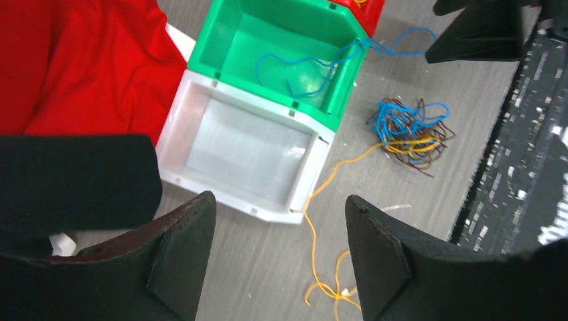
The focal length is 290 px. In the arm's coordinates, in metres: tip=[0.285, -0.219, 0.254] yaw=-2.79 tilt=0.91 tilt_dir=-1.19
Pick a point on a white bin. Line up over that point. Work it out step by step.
White bin: at (243, 147)
Spot straight below the gripper: (289, 181)
Offset right in the image ≈ -0.061 m
Offset up in the image ≈ 0.045 m
Image right, in the arm's axes = (cos(yaw), sin(yaw)) = (cos(-2.79), sin(-2.79)) = (-0.939, -0.344)
Image up, in the arm's axes = (-sin(yaw), cos(yaw)) = (0.344, -0.939)
Move = offset right · image right + offset up · image up = -0.061 · (-0.939, -0.344) + 0.045 · (0.344, -0.939) = (0.073, -0.021) m
New position = tip + move = (0.285, -0.219) + (0.073, -0.021) = (0.358, -0.240) m
Distance to move = √(0.073² + (-0.021)²) = 0.076 m
Already lined up (within 0.02 m)? 0.076 ≥ 0.02, so no
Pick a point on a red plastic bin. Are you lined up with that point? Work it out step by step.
Red plastic bin: at (368, 13)
Spot straight below the gripper: (289, 181)
Offset right in the image ≈ 0.093 m
Offset up in the image ≈ 0.197 m
Image right, in the arm's axes = (cos(yaw), sin(yaw)) = (cos(-2.79), sin(-2.79)) = (-0.939, -0.344)
Image up, in the arm's axes = (-sin(yaw), cos(yaw)) = (0.344, -0.939)
Move = offset right · image right + offset up · image up = 0.093 · (-0.939, -0.344) + 0.197 · (0.344, -0.939) = (-0.020, -0.217) m
New position = tip + move = (0.285, -0.219) + (-0.020, -0.217) = (0.265, -0.436) m
Distance to move = √((-0.020)² + (-0.217)²) = 0.218 m
Lined up (within 0.02 m)? 0.218 ≥ 0.02, so no
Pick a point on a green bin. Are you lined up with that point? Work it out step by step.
Green bin: at (297, 29)
Spot straight below the gripper: (289, 181)
Offset right in the image ≈ 0.011 m
Offset up in the image ≈ 0.195 m
Image right, in the arm's axes = (cos(yaw), sin(yaw)) = (cos(-2.79), sin(-2.79)) = (-0.939, -0.344)
Image up, in the arm's axes = (-sin(yaw), cos(yaw)) = (0.344, -0.939)
Move = offset right · image right + offset up · image up = 0.011 · (-0.939, -0.344) + 0.195 · (0.344, -0.939) = (0.057, -0.187) m
New position = tip + move = (0.285, -0.219) + (0.057, -0.187) = (0.342, -0.406) m
Distance to move = √(0.057² + (-0.187)²) = 0.195 m
Lined up (within 0.02 m)? 0.195 ≥ 0.02, so no
